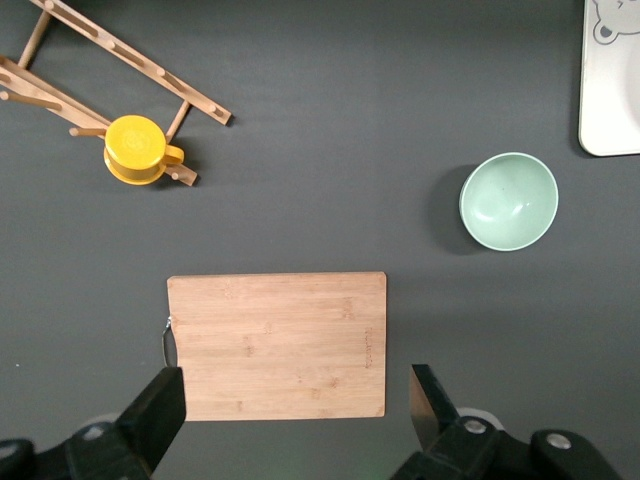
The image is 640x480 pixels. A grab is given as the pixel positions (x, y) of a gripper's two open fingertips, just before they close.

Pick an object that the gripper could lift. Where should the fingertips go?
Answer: [[489, 253], [499, 201]]

